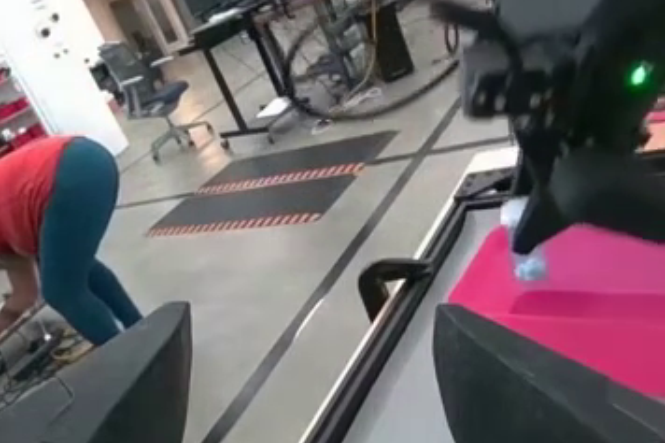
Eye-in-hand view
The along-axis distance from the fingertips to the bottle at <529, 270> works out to thirty-six centimetres.
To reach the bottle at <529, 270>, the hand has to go right.
